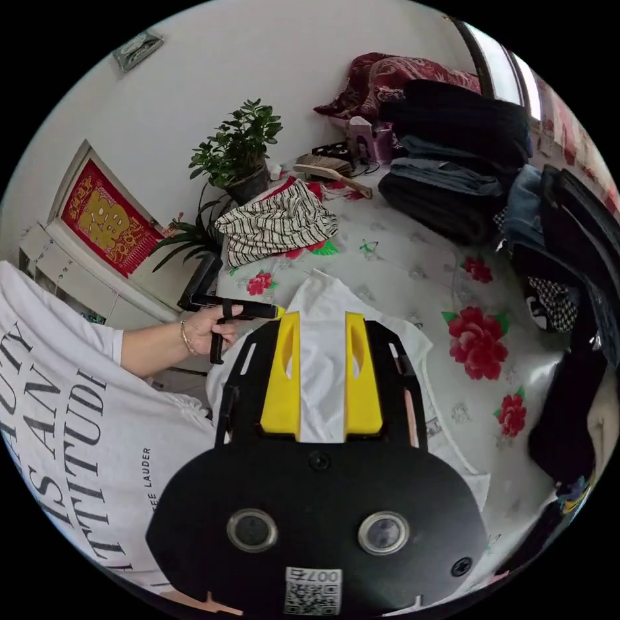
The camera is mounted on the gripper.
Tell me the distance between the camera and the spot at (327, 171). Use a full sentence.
From where the picture was taken, the spot at (327, 171) is about 56.1 cm away.

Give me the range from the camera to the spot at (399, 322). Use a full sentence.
The depth of the spot at (399, 322) is 27.6 cm.

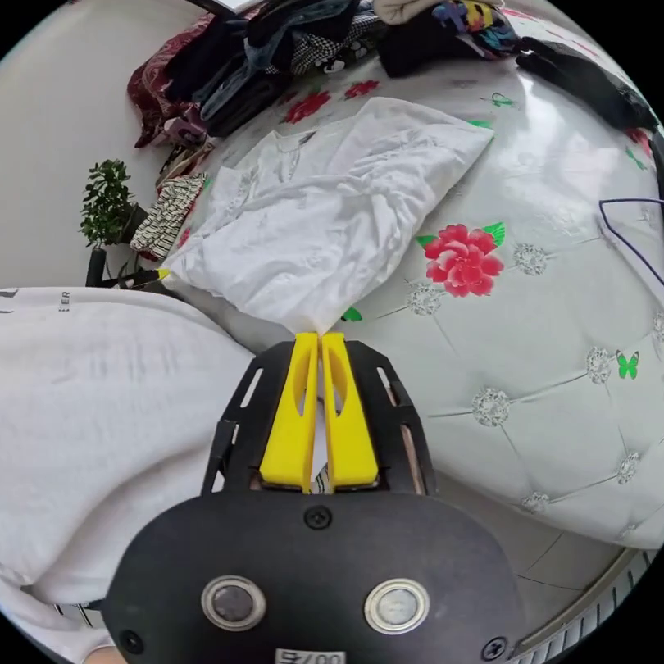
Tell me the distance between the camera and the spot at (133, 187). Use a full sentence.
From where the picture was taken, the spot at (133, 187) is about 77.9 cm away.

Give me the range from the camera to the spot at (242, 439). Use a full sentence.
The depth of the spot at (242, 439) is 6.5 cm.

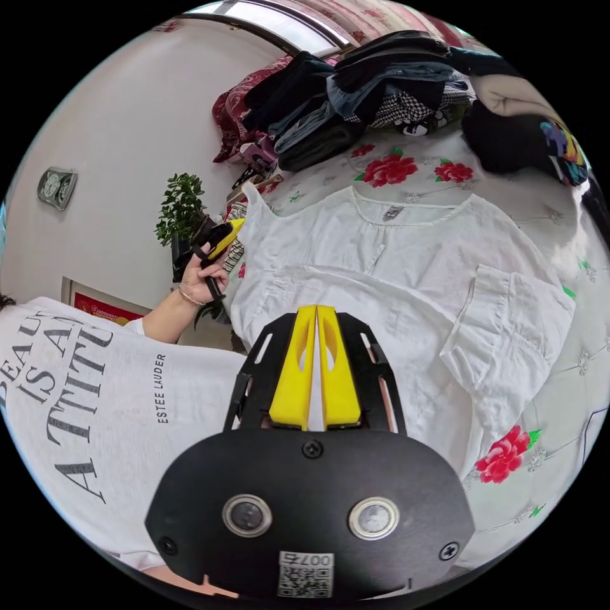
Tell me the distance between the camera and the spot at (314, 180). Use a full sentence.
From where the picture was taken, the spot at (314, 180) is about 44.8 cm away.

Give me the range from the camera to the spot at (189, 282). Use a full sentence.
The depth of the spot at (189, 282) is 31.0 cm.

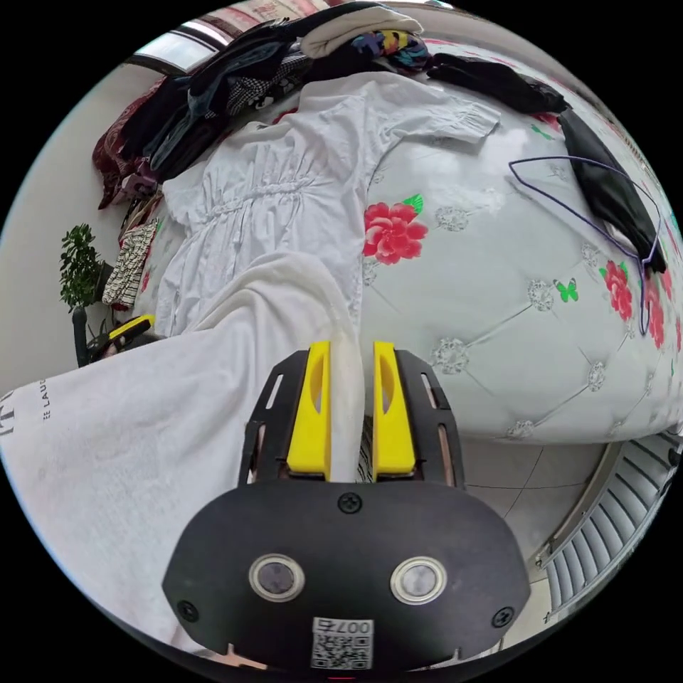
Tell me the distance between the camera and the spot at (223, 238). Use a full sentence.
From where the picture was taken, the spot at (223, 238) is about 22.9 cm away.

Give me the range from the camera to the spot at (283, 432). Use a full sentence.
The depth of the spot at (283, 432) is 6.8 cm.

